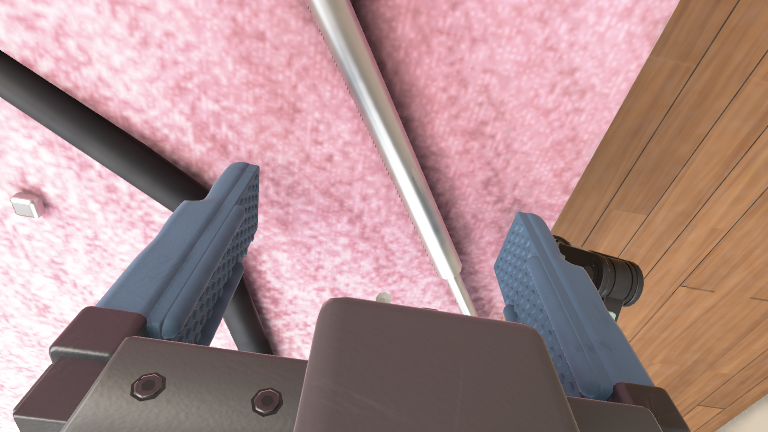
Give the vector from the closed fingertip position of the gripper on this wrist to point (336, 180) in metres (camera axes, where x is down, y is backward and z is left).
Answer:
(-0.016, -0.007, 0.019)

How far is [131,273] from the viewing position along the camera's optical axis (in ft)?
0.304

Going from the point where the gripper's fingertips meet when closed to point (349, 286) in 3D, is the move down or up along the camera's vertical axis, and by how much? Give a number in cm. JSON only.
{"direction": "down", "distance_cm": 3.3}

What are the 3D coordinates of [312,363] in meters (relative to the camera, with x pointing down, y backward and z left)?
(0.017, -0.047, 0.008)

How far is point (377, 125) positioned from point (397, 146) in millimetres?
10

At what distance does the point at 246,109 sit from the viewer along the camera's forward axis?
149 mm

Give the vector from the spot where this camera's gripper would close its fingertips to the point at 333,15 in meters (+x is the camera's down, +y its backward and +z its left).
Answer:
(-0.058, 0.042, 0.015)

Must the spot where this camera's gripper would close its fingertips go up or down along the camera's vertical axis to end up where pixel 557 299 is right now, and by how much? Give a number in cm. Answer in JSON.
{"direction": "down", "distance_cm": 2.2}

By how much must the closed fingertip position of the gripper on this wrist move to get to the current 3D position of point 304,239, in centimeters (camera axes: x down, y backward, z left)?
(0.9, -2.7, 3.6)

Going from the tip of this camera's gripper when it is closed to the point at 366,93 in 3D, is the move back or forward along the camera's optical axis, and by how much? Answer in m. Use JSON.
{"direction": "back", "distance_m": 0.028}

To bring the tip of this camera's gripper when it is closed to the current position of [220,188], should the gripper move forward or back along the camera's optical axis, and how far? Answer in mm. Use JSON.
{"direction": "back", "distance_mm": 30}

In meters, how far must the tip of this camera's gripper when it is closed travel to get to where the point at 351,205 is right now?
0.021

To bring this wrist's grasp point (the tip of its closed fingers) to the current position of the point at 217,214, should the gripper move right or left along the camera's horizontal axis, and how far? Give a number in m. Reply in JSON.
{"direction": "left", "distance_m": 0.048}

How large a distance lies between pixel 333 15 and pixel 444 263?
10.2 centimetres

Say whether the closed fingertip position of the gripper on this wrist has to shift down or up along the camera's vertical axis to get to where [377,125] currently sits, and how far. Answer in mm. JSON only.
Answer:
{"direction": "up", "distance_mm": 31}

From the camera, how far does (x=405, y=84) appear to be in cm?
14.2

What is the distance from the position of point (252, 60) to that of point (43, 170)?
0.338ft

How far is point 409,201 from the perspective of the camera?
0.506ft

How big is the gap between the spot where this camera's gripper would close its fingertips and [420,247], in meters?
0.034

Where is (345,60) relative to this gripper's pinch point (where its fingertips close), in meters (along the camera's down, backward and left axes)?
(-0.048, 0.034, 0.012)
